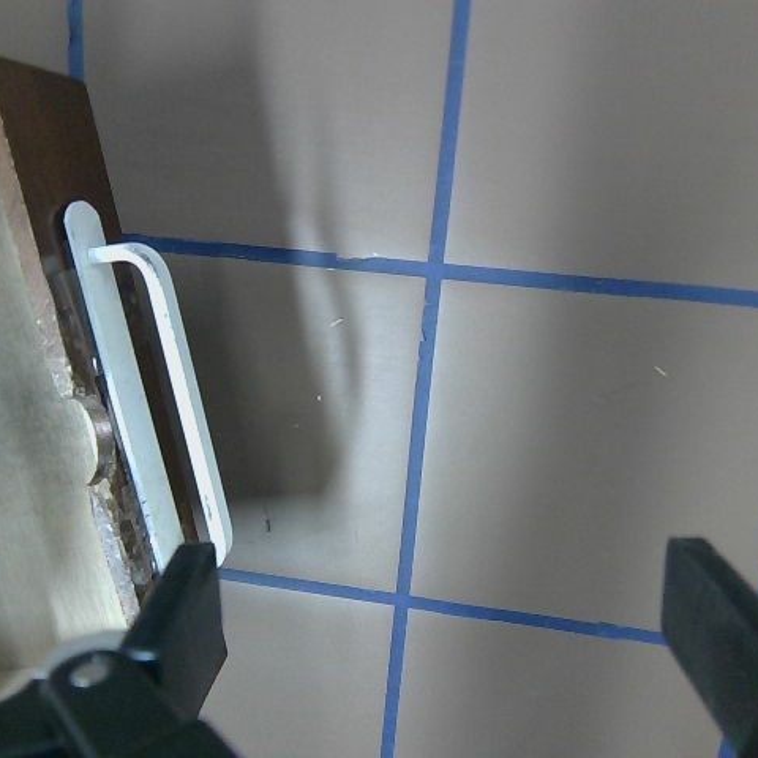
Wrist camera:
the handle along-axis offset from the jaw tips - 18 centimeters.
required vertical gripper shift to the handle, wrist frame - Up: 6 centimeters.
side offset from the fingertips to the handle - Left: 14 centimeters.
